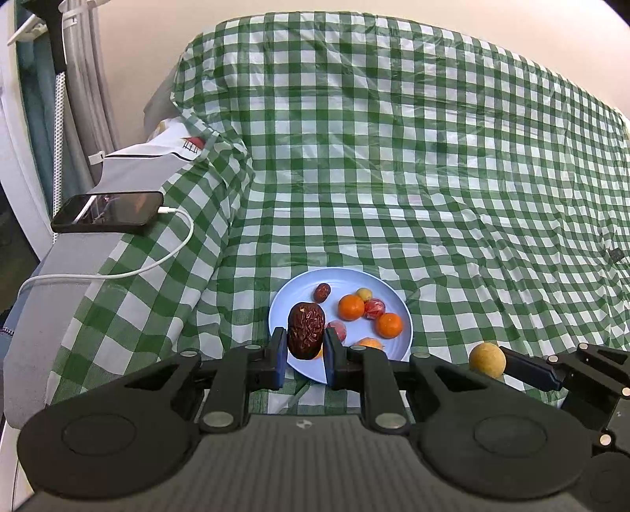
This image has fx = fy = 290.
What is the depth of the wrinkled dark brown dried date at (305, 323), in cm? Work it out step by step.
True size: about 3.0 cm
Endpoints: (304, 360), (307, 302)
Size in pixels = sqrt((307 - 304)^2 + (360 - 302)^2) = 58 px
Depth = focal length * true size / size in pixels = 290 * 3.0 / 58 = 15.0 cm
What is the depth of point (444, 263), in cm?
50.1
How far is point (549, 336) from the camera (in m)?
0.366
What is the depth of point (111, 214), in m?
0.303
